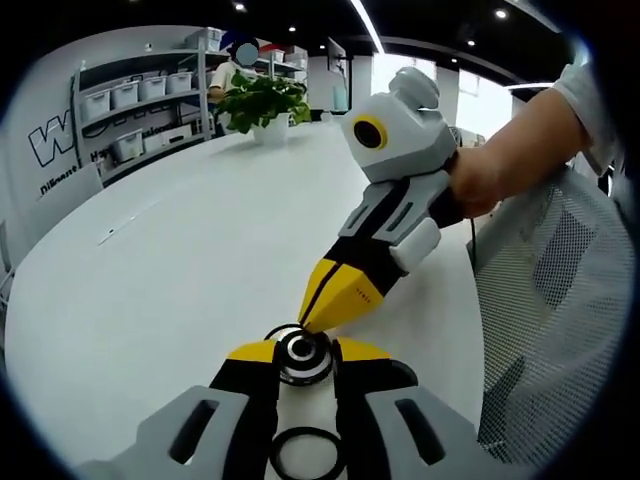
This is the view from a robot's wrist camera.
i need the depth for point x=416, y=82 4.0 inches.
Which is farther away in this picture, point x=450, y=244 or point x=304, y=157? Point x=304, y=157.
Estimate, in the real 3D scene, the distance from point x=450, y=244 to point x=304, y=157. 18.1 inches.
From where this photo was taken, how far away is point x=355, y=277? 4.5 inches.
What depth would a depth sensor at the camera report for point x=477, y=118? 132.7 inches.
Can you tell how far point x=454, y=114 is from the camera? 143.5 inches.
